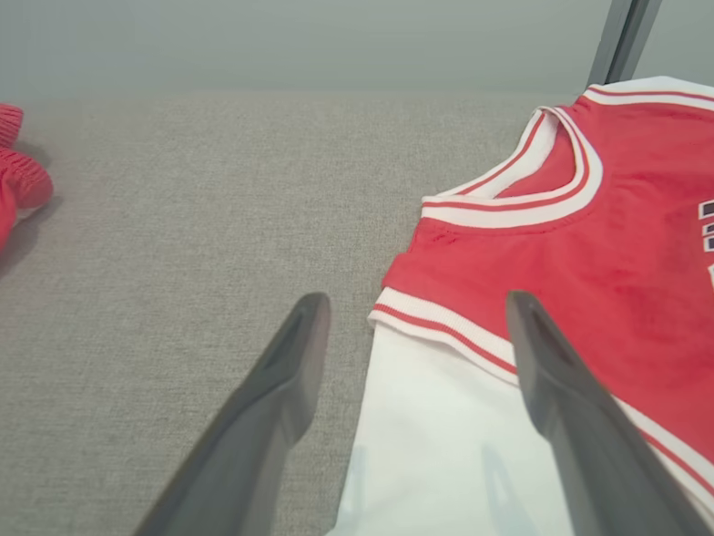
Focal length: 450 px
### Is pixel (376, 356) at less than 44 centimetres from the camera? Answer yes or no.
Yes.

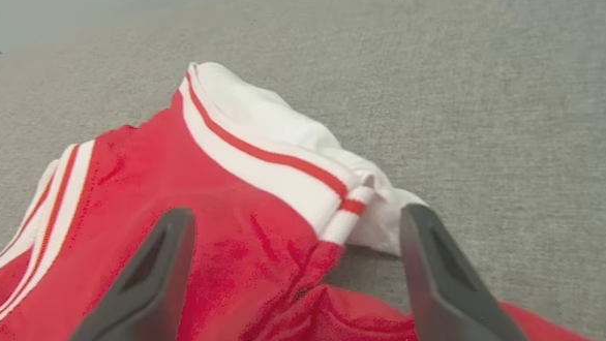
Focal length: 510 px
### Is pixel (209, 121) at less than 46 centimetres from the camera? Answer yes or no.
Yes.

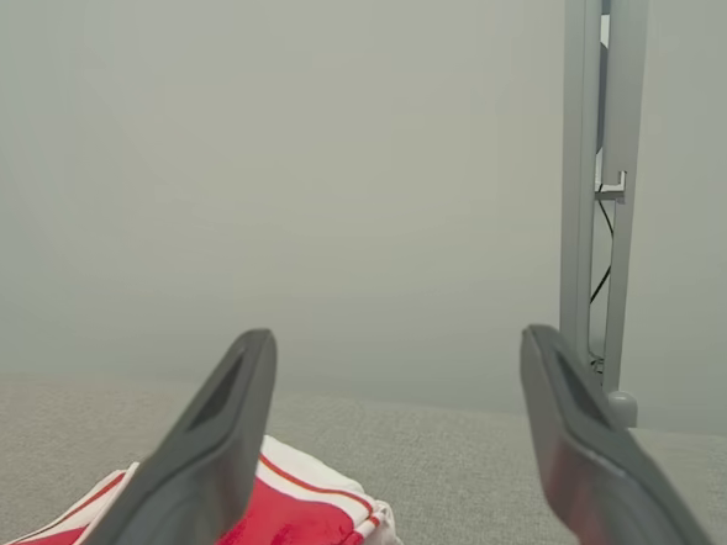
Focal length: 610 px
### Is pixel (172, 300) at less than 70 centimetres from the camera? Answer yes or no.
No.

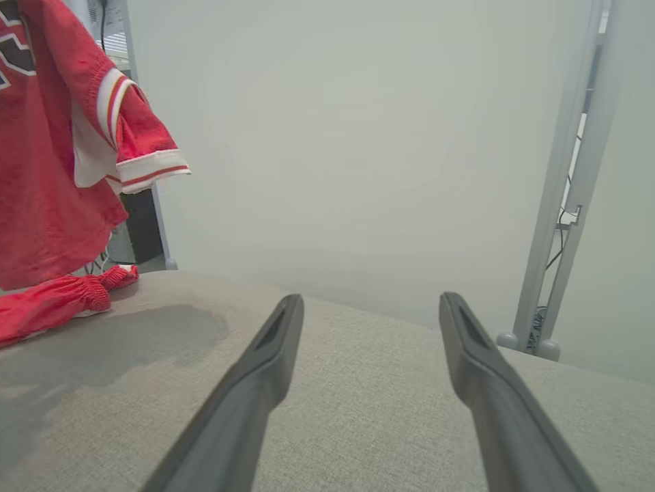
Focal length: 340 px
### Is pixel (95, 342) at less than 20 centimetres from the camera? Answer yes or no.
No.

